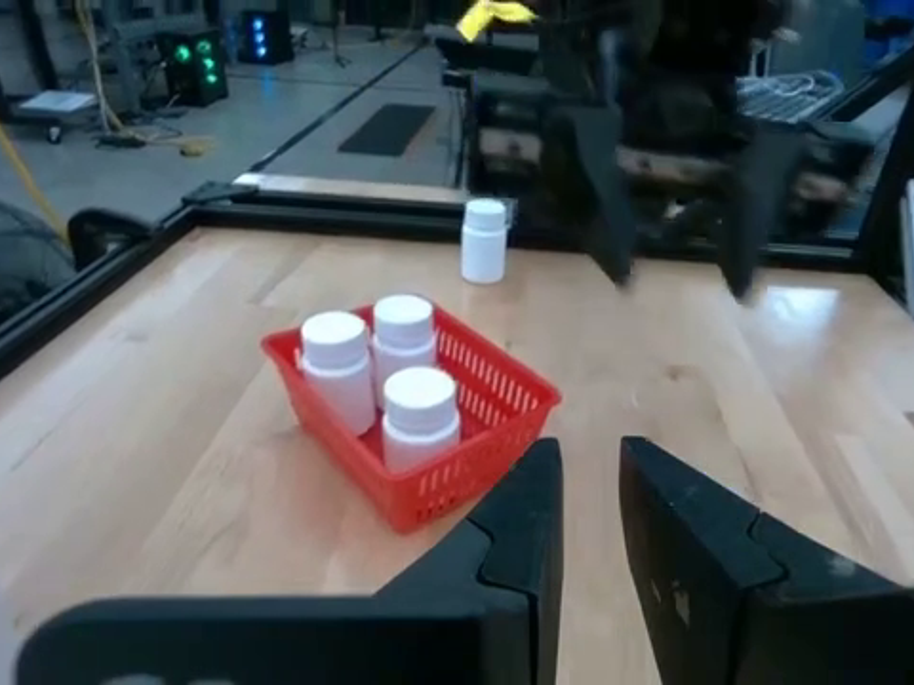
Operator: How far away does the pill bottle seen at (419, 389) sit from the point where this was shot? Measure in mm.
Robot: 313 mm
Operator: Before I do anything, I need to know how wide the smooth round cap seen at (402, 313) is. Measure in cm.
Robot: 3.5 cm
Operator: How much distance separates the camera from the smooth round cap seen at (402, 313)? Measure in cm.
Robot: 37.6 cm
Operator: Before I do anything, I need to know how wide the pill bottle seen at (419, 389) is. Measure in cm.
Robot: 3.9 cm
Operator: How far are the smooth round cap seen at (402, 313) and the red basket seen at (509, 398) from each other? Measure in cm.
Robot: 8.3 cm
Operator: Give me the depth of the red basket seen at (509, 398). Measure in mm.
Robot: 377 mm
